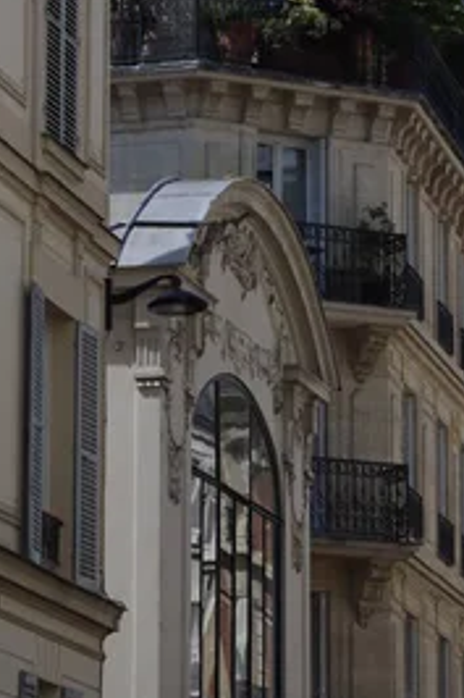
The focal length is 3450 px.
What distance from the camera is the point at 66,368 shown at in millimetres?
29419

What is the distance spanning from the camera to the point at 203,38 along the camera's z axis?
44.3 m

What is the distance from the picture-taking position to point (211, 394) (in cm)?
3608

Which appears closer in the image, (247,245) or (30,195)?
(30,195)

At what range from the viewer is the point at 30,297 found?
91.9 feet

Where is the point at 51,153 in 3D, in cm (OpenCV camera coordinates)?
(-151, -163, 2870)

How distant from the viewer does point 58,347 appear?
96.7 feet

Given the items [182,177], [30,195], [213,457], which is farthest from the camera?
[182,177]

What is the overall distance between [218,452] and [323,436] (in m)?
8.88

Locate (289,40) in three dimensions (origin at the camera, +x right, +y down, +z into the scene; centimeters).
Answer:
(75, -401, 4478)

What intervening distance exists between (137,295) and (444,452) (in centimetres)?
1782

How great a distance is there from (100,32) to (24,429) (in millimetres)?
4707

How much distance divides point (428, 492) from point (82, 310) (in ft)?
60.2

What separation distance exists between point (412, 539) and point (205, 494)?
916 centimetres

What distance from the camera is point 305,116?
148 feet

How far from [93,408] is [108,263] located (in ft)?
4.98

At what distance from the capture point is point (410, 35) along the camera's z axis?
4564cm

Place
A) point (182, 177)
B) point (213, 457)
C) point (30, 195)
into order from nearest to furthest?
point (30, 195) → point (213, 457) → point (182, 177)

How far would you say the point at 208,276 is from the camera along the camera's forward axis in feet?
117

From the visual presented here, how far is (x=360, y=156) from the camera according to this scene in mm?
45483

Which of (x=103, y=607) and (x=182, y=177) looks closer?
(x=103, y=607)

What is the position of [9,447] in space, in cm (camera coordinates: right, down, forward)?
(-176, 78, 2735)
